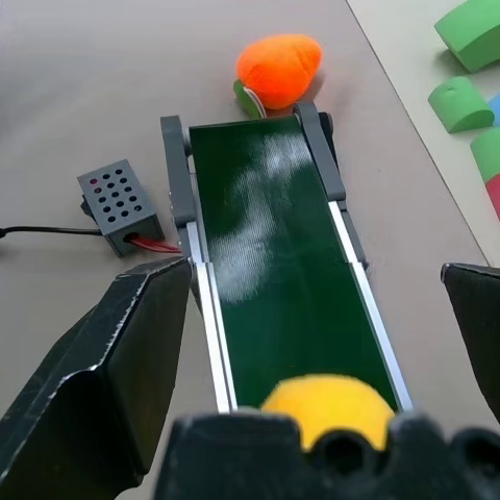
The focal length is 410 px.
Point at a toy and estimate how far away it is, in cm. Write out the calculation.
Pixel: (459, 106)
Edges: (445, 83), (474, 128)
Size in the image = √((474 - 445)² + (128 - 83)²) = 54 px
True size ≈ 5.4 cm
Depth = focal length × true size / size in the image = 410 × 5.4 / 54 = 41.0 cm
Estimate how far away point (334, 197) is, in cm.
28.0
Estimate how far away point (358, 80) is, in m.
0.428
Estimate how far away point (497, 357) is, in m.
0.080
